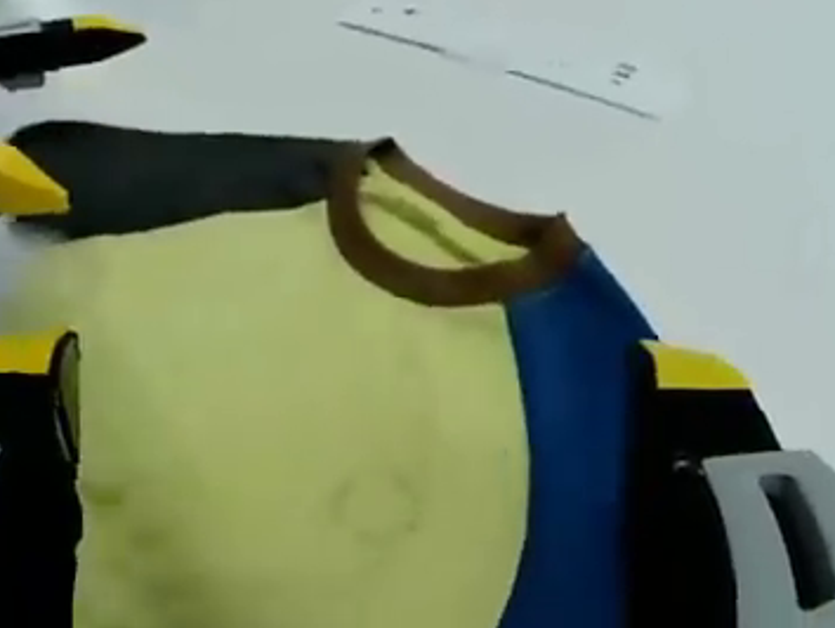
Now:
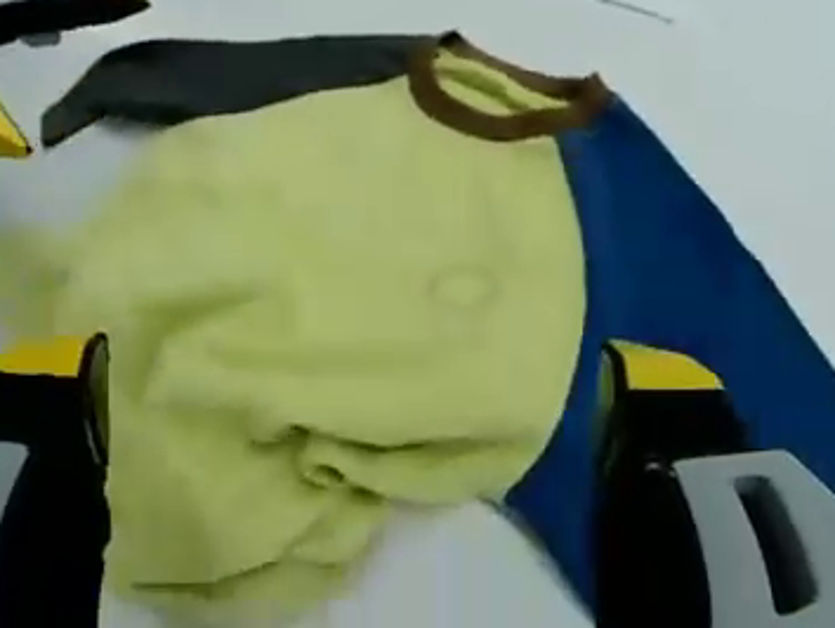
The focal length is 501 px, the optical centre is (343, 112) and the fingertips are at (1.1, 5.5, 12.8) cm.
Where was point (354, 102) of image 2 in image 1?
[264, 234]
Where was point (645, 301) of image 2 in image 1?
[597, 529]
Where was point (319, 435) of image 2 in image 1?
out of view
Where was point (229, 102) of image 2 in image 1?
[133, 216]
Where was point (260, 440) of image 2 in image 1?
out of view
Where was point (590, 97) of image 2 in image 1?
[555, 245]
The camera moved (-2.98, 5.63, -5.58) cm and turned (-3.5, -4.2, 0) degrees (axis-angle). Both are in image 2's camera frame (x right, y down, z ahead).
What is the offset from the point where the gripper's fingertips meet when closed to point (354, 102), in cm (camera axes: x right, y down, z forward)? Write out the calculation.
Same point in image 1: (264, 234)
Lens distortion: small
With the camera's turn undone = (264, 234) rotated by (3.5, 4.2, 0) degrees = (302, 201)
Disparity in y = 201 − 102 = 99 px
Pixels from centre = 201 − 112 = 89 px
Depth = (focal length × move down − pixels from centre × move ahead) ÷ disparity = (501 × 5.63 − 89 × (-5.58)) ÷ 99 = (2820.63 − (-496.62)) ÷ 99 = 3317.25 ÷ 99 = 33.5 cm
Right of the camera = (x − centre x) × depth ÷ focal length = (354 − 343) × 33.5 ÷ 501 = 0.7 cm
Down from the camera = (y − centre y) × depth ÷ focal length = (102 − 112) × 33.5 ÷ 501 = -0.7 cm
From the fingertips = (right, down, depth) − fingertips = (0.7, -0.7, 33.5) − (1.1, 5.5, 12.8) = (-0.4, -6.2, 20.7) cm
Between the fingers? no
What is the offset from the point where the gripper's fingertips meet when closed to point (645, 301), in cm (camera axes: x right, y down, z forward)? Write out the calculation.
Same point in image 1: (597, 529)
Lens distortion: too large to triangulate
Depth by eye ≈ 16.9 cm
Right of the camera ≈ 12.4 cm
Down from the camera ≈ 7.7 cm
From the fingertips = (right, down, depth) − fingertips = (12.4, 7.7, 16.9) − (1.1, 5.5, 12.8) = (11.3, 2.2, 4.1) cm
Between the fingers? no
